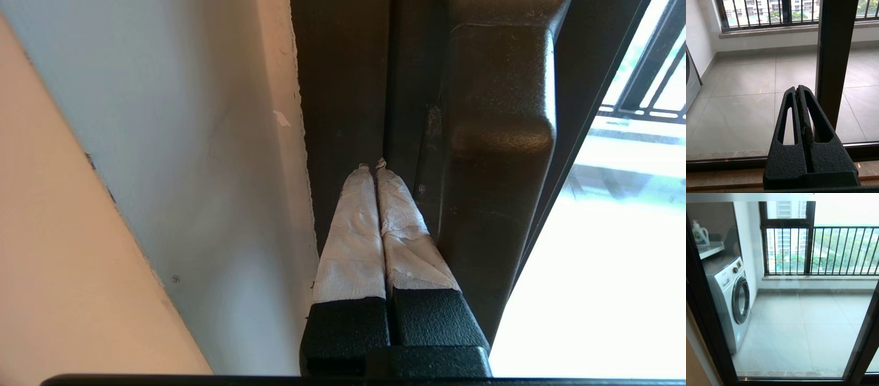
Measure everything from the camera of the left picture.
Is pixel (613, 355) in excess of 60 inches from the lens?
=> no
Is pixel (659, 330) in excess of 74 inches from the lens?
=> no
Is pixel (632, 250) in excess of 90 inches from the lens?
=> no
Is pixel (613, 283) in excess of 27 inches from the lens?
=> yes
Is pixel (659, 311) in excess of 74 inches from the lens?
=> no
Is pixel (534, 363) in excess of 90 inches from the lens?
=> no
